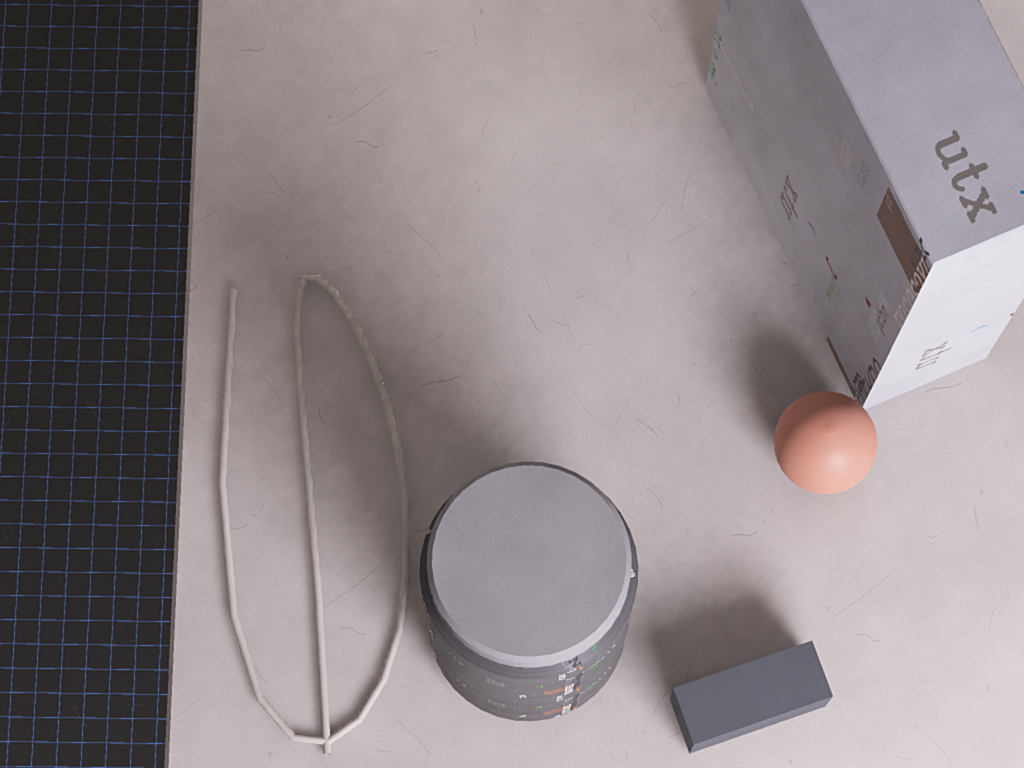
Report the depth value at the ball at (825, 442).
113.1 cm
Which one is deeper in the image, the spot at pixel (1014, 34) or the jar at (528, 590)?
the spot at pixel (1014, 34)
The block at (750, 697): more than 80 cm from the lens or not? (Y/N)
Y
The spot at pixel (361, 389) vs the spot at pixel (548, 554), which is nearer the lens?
the spot at pixel (548, 554)
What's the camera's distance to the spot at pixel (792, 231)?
116.3 cm
